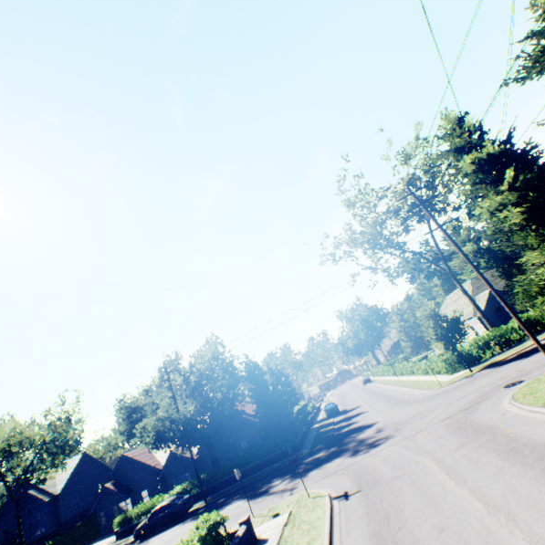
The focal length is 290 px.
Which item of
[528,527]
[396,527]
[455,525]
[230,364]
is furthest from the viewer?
[230,364]

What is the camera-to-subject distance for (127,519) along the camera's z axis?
2757 cm

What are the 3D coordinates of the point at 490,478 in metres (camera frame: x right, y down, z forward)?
(6.26, 5.96, 8.40)

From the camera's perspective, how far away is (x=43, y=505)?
37672mm

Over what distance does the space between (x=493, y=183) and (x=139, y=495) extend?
4877cm

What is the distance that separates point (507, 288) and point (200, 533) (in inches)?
1083

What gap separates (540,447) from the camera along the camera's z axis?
344 inches

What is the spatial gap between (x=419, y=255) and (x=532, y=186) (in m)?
22.4

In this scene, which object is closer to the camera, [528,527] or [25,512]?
[528,527]

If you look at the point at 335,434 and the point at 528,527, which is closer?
the point at 528,527

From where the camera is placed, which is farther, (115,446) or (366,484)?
(115,446)

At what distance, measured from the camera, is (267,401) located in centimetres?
3061

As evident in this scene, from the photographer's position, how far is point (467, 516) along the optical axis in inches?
288

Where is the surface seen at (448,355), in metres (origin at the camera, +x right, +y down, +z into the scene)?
(15.74, 7.53, 26.37)

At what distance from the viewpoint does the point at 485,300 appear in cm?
3534

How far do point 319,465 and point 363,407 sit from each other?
17.3 meters

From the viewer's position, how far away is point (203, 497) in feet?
87.2

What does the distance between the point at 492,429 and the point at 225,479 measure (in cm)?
2394

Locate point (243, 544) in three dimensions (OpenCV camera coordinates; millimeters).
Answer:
(-1129, 10384, 10855)

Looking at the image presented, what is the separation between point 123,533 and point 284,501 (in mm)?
23075

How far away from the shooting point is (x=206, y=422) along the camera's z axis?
28873mm

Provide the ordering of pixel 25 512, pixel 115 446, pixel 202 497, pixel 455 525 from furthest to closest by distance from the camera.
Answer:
pixel 115 446
pixel 25 512
pixel 202 497
pixel 455 525

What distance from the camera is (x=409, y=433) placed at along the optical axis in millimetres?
16123
